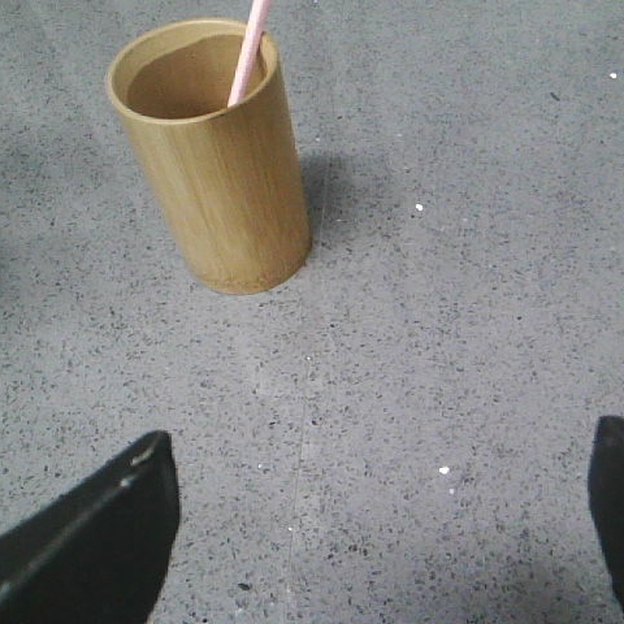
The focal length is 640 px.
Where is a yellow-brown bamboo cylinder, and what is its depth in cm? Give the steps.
Position in the image: (216, 156)
Edges: (143, 170), (294, 138)
Apparent size = sqrt((294 - 143)^2 + (170 - 138)^2) = 154 px
Real size: about 7.6 cm
Depth = focal length * real size / apparent size = 640 * 7.6 / 154 = 31.6 cm
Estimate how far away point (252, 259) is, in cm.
35.9
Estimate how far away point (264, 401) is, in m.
0.342
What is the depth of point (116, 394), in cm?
34.7
